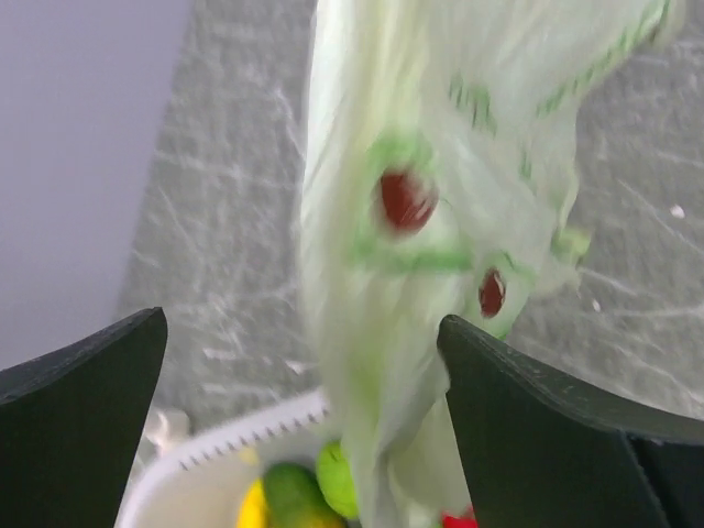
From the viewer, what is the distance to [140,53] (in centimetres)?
65.4

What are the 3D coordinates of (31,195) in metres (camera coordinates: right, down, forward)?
(-0.370, -0.079, 0.519)

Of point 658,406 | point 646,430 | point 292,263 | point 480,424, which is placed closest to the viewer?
point 646,430

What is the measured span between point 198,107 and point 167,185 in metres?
0.12

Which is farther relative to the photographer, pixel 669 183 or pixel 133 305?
pixel 133 305

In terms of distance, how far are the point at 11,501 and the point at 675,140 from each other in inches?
20.89

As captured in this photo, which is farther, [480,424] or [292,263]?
[292,263]

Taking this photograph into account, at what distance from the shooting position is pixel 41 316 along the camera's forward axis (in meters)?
0.54

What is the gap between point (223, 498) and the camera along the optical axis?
0.44 meters

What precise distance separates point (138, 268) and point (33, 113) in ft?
0.74

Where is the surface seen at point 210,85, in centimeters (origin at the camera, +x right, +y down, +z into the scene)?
(-20.7, -26.1, 68.1)

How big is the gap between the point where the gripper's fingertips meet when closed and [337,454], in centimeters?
29.9

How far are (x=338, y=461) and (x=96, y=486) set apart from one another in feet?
1.08

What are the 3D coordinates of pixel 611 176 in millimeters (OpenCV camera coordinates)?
(240, -81, 457)

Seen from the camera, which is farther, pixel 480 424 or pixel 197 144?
pixel 197 144

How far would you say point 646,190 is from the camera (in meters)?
0.44

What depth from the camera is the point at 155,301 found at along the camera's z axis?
608 mm

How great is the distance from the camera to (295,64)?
632mm

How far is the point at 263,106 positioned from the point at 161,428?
422 millimetres

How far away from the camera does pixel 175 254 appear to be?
618 mm

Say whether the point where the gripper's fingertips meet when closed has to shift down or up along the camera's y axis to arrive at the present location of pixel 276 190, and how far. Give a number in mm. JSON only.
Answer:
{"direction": "up", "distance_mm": 109}

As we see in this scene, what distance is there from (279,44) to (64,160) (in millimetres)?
322

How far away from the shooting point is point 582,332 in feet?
1.41

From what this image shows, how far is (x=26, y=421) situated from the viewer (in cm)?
7.6

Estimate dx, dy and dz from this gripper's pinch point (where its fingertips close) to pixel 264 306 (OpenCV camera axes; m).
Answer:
(-0.086, 0.031, 0.400)

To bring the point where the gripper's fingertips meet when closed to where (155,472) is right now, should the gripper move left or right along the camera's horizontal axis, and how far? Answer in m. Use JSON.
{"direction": "left", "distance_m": 0.142}

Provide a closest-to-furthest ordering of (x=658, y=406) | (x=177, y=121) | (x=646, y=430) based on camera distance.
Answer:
(x=646, y=430) → (x=658, y=406) → (x=177, y=121)
